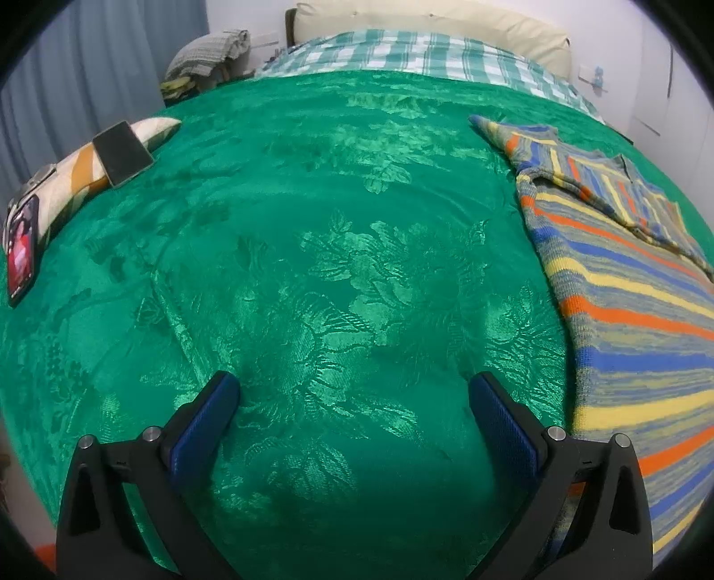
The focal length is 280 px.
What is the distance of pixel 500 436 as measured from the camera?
6.8 centimetres

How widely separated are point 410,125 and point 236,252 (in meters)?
0.234

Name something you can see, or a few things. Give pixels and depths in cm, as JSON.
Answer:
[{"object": "glossy woven bedspread", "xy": [312, 223], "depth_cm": 14.6}]

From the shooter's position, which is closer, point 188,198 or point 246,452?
point 246,452

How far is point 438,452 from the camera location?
7.6cm

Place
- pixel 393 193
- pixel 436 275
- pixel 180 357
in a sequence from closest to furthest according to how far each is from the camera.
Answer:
pixel 180 357 → pixel 436 275 → pixel 393 193

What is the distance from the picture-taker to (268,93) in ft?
1.506

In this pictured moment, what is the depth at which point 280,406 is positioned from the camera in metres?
0.088

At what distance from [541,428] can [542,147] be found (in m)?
0.268

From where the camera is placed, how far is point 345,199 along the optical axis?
0.161 metres

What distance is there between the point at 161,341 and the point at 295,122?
28.2 centimetres

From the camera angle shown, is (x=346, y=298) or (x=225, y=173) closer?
(x=346, y=298)

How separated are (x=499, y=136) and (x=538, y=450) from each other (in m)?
0.262

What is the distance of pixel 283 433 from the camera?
8.2 cm

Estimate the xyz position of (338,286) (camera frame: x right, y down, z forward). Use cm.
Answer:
(-0.7, -0.4, 11.9)

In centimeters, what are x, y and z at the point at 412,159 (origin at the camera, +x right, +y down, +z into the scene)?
(4.6, -10.7, 19.6)

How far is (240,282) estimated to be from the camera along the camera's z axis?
0.122 m

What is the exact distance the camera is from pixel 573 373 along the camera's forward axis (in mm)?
88
